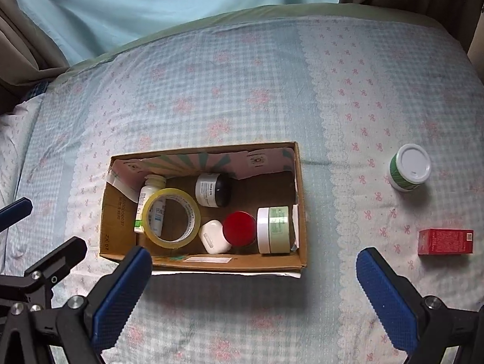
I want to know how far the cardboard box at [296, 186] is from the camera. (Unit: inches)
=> 12.1
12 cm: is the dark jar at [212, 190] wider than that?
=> No.
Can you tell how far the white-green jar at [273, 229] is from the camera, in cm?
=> 31.8
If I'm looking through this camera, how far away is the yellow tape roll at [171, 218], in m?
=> 0.418
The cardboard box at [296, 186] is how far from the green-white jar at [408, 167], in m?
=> 0.192
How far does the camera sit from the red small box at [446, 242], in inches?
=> 11.2
